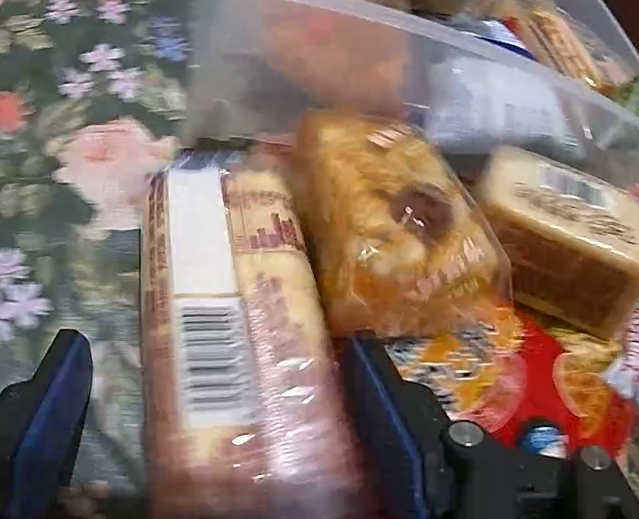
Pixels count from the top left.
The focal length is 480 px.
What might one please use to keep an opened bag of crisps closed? A bag clip or clothes peg
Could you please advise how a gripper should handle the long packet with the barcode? Grip it gently across its narrow width so that the contents aren't crushed.
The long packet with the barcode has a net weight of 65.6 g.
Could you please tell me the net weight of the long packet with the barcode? 65.6 g
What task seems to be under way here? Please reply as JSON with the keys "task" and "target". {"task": "picking up a packaged item", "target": "long packet between the gripper fingers"}
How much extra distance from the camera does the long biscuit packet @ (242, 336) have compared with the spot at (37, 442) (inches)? 1.2 in
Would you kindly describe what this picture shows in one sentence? Two dark gripper fingers are placed around a long wrapped packet on a floral cloth, with other packaged foods and a clear plastic container nearby.
